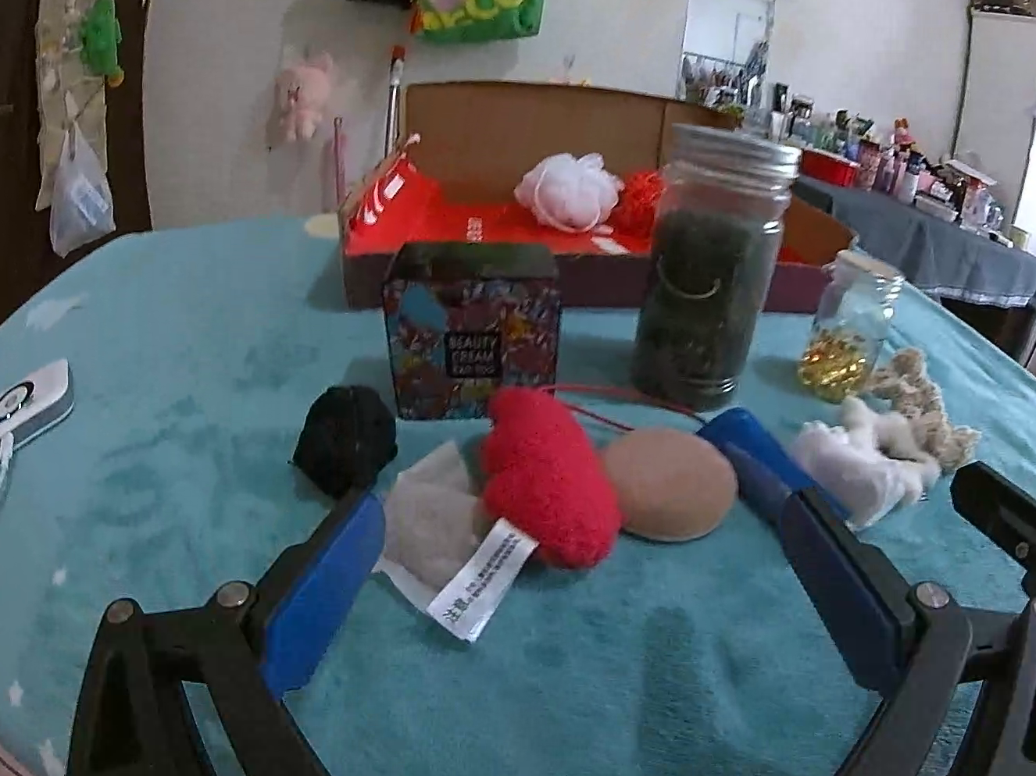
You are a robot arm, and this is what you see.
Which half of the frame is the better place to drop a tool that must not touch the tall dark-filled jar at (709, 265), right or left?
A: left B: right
A
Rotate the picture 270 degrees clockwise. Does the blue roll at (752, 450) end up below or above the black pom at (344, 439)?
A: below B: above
B
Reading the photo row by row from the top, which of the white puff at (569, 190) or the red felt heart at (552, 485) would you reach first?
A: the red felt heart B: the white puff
B
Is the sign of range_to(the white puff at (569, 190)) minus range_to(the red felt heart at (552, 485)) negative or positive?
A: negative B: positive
B
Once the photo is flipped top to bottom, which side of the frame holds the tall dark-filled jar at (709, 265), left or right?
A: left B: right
B
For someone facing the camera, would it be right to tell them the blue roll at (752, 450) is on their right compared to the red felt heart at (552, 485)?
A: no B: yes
A
